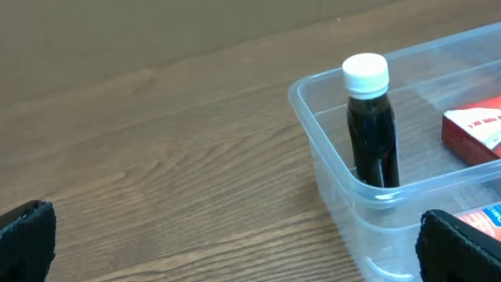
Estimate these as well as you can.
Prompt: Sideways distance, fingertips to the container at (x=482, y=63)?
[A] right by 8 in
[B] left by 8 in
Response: [A] right by 8 in

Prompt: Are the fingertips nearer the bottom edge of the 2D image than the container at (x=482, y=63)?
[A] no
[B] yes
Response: [B] yes

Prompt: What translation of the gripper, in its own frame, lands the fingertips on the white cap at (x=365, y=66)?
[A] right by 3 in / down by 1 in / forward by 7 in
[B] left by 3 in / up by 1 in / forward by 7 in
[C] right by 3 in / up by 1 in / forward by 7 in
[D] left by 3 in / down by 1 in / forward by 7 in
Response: [A] right by 3 in / down by 1 in / forward by 7 in

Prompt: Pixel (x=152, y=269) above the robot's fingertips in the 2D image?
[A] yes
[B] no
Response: [B] no

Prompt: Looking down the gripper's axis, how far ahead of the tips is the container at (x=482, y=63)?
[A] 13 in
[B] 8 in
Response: [B] 8 in

